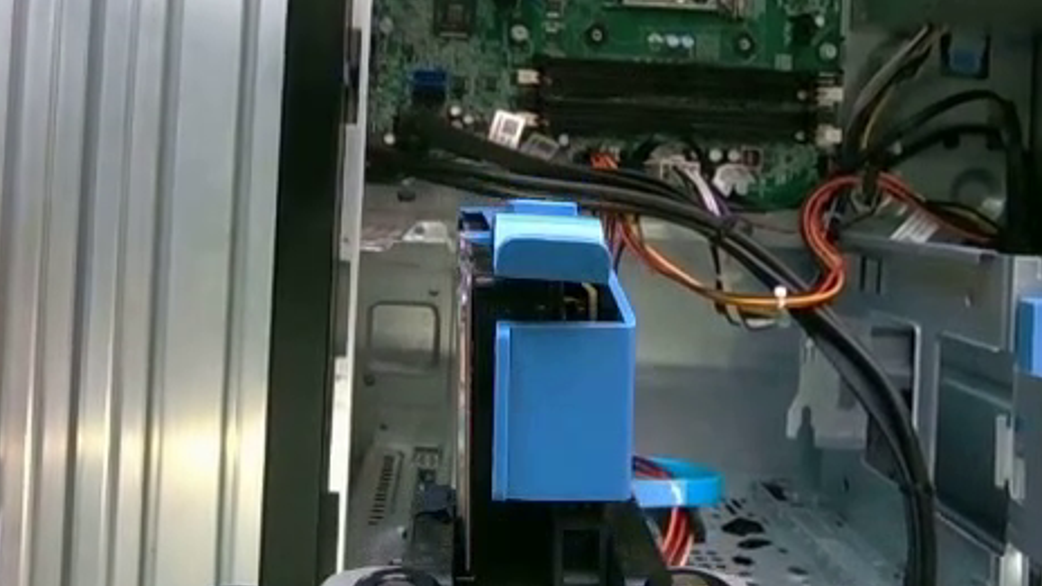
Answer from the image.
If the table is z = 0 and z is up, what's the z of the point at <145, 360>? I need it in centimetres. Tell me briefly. Its height is 0.0 centimeters.
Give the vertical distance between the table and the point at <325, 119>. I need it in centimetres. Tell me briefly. It's 17.1 centimeters up.
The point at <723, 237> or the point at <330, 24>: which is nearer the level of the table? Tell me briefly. It's the point at <723, 237>.
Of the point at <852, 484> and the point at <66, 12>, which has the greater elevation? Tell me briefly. It's the point at <852, 484>.
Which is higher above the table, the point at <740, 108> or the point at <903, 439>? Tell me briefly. The point at <903, 439> is higher.
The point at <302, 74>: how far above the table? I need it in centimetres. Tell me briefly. It's 17.2 centimeters up.
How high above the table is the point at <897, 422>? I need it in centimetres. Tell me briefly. Its height is 12.2 centimeters.
